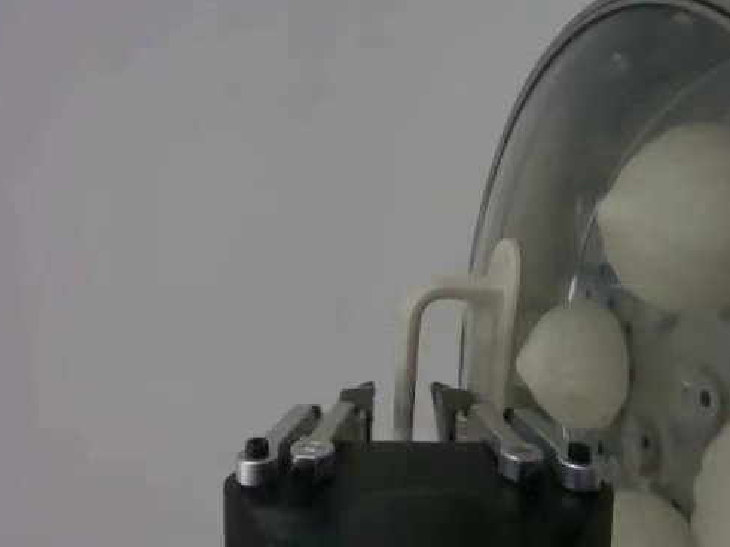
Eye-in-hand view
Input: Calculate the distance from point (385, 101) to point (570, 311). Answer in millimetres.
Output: 301 mm.
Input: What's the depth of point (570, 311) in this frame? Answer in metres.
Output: 0.269 m.
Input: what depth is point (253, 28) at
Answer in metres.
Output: 0.474 m.
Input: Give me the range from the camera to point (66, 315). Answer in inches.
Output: 19.3 in.
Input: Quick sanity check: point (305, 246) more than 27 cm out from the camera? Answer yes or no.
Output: Yes.
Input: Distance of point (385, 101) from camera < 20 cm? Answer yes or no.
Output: No.
